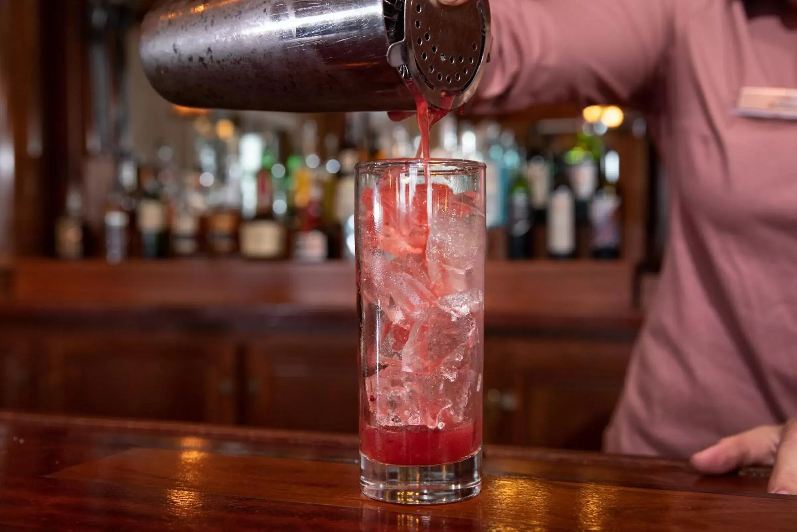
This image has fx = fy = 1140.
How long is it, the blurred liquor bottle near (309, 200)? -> 29 centimeters or so.
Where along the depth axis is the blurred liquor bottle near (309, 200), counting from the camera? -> I'd estimate 235 centimeters.
